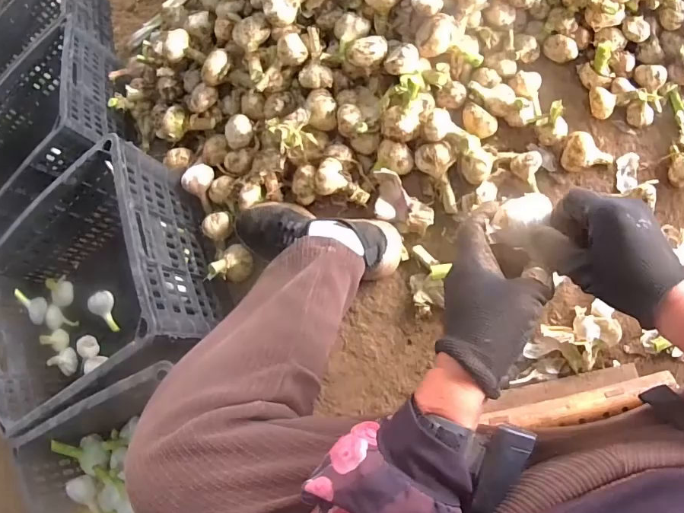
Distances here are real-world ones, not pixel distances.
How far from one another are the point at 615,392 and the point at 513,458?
0.215m

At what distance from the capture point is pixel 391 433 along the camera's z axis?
30.5 centimetres

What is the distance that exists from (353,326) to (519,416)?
0.281m

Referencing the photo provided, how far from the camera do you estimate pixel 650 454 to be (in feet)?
0.825

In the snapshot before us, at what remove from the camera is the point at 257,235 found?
2.310 ft

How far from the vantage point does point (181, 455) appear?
341 millimetres

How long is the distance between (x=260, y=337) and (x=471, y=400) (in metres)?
0.234

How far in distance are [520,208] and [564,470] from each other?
207mm

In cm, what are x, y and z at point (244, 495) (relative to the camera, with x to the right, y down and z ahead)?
(-8.8, 18.2, 33.1)

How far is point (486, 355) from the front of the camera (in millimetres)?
298

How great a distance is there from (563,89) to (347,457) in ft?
2.031

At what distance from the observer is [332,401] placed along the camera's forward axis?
655 millimetres

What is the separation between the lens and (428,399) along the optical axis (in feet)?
1.004

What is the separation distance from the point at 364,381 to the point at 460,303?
344mm

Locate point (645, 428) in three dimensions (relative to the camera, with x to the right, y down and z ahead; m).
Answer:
(0.230, 0.137, 0.291)

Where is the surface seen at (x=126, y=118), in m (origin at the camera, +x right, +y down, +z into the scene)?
(-0.448, -0.267, 0.842)

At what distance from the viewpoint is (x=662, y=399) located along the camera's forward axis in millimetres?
307

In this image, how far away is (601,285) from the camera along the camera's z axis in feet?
0.957
